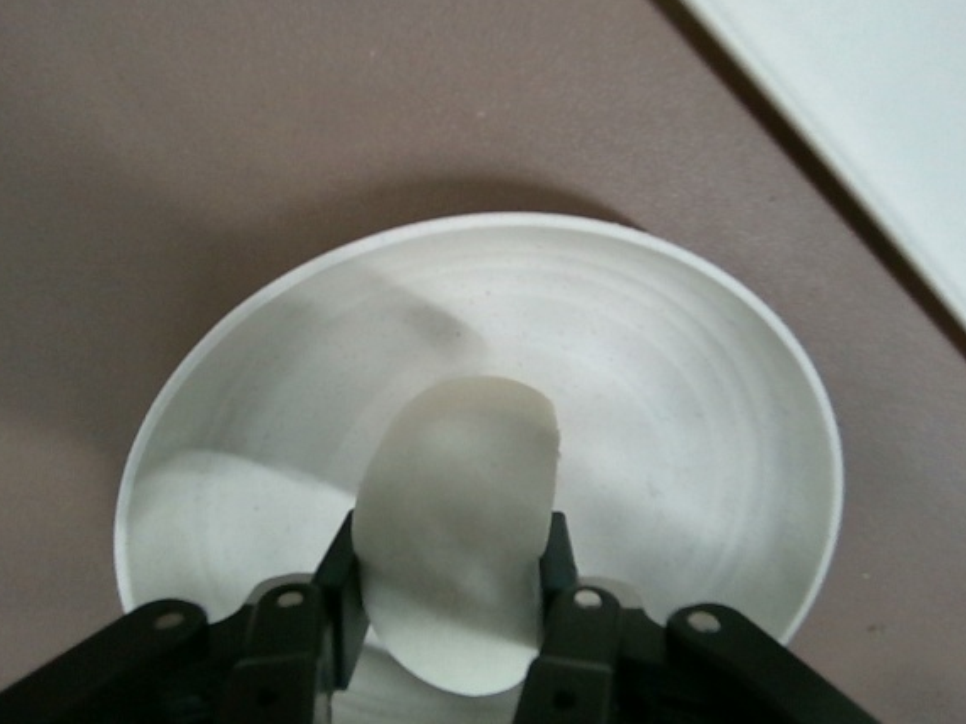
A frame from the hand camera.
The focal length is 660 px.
Query: Looking at the bun at column 457, row 530, how wide is it?
1) 0.053 meters
2) 0.026 meters
3) 0.037 meters
4) 0.075 meters
Result: 3
